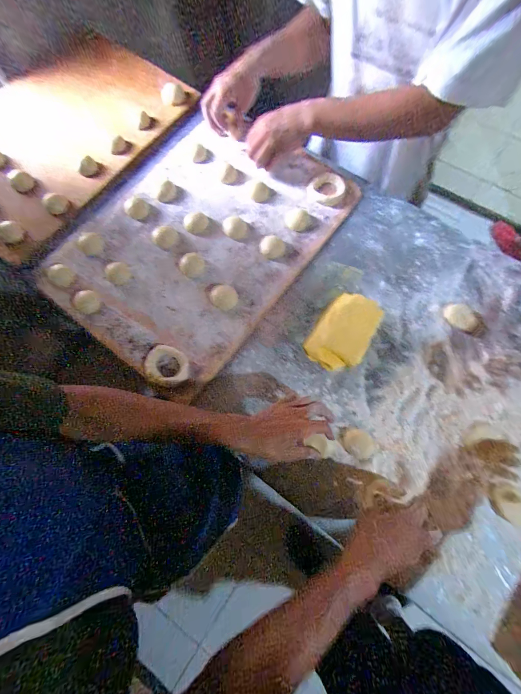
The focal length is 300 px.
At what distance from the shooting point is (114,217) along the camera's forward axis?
2.195 feet

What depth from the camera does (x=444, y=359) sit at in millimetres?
550

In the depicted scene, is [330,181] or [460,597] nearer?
[460,597]

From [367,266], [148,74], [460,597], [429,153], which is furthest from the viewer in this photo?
[148,74]

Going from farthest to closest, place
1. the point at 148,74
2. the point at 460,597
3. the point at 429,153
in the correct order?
the point at 148,74
the point at 429,153
the point at 460,597

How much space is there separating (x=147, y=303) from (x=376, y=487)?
1.775 feet

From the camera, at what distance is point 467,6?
1.523ft

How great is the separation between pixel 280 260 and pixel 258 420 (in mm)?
322

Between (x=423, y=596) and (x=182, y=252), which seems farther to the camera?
(x=182, y=252)

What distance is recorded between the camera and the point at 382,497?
47.1cm

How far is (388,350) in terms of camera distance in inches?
21.87

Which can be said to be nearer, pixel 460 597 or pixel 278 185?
pixel 460 597

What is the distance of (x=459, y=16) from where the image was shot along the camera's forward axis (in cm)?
47.4

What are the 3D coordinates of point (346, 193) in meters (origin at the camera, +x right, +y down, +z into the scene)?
(0.189, -0.337, 0.645)

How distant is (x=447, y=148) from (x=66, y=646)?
232.1cm

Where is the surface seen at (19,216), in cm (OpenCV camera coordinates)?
(-56.0, -30.3, 68.7)

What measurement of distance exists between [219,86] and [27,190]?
51.6 cm

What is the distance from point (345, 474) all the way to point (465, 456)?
0.677 ft

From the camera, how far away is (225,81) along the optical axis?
26.45 inches

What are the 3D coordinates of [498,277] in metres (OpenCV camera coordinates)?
(0.479, -0.140, 0.593)

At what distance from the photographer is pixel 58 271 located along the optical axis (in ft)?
2.07

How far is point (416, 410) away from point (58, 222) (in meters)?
0.86

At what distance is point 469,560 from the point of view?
1.478 ft
